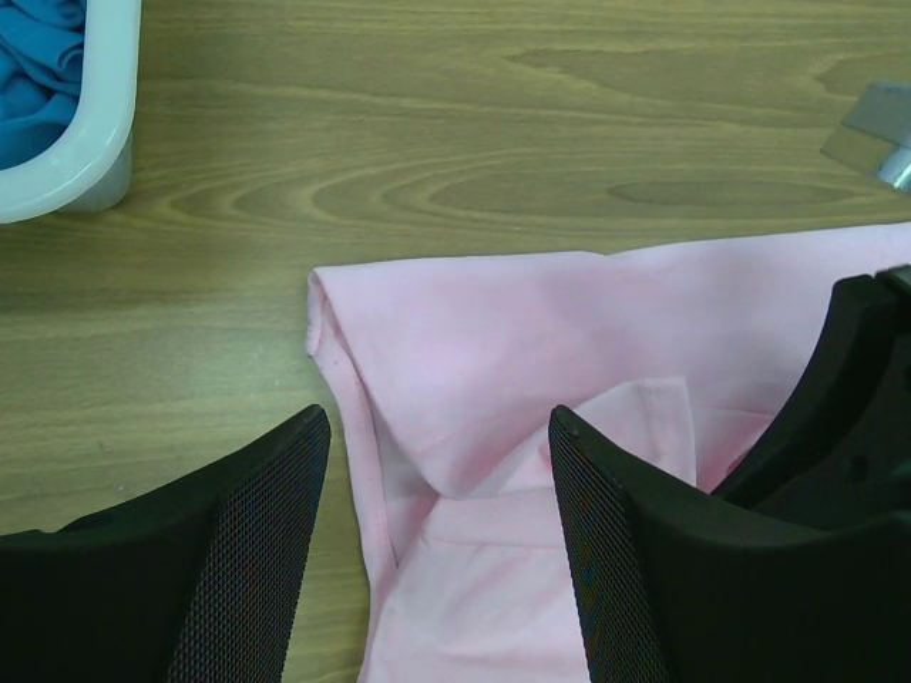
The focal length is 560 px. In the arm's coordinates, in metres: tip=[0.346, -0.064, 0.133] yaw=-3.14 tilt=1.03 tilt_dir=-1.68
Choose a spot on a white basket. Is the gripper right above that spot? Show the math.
White basket: pixel (80, 174)
Where the gripper would land: (402, 423)
Gap right in the picture ≈ -0.096 m
Gap up in the picture ≈ 0.066 m
Picture right, in the arm's axes = (cos(yaw), sin(yaw)) = (cos(-3.14), sin(-3.14)) = (-1.000, -0.002)
Picture up, in the arm's axes = (-sin(yaw), cos(yaw)) = (0.002, -1.000)
Move = gap right · picture right + gap up · picture up = -0.096 · (-1.000, -0.002) + 0.066 · (0.002, -1.000) = (0.096, -0.066) m
Goal = tip + move = (0.346, -0.064) + (0.096, -0.066) = (0.442, -0.130) m
Length of the move = √(0.096² + (-0.066)²) = 0.116 m
Lined up (within 0.02 m)? 0.116 ≥ 0.02, so no
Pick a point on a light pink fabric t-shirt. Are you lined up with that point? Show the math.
Light pink fabric t-shirt: pixel (678, 345)
Where the gripper would land: (402, 423)
Gap right in the picture ≈ 0.142 m
Gap up in the picture ≈ 0.041 m
Picture right, in the arm's axes = (cos(yaw), sin(yaw)) = (cos(-3.14), sin(-3.14)) = (-1.000, -0.002)
Picture up, in the arm's axes = (-sin(yaw), cos(yaw)) = (0.002, -1.000)
Move = gap right · picture right + gap up · picture up = 0.142 · (-1.000, -0.002) + 0.041 · (0.002, -1.000) = (-0.142, -0.041) m
Goal = tip + move = (0.346, -0.064) + (-0.142, -0.041) = (0.204, -0.105) m
Length of the move = √((-0.142)² + (-0.041)²) = 0.148 m
Lined up (within 0.02 m)? 0.148 ≥ 0.02, so no
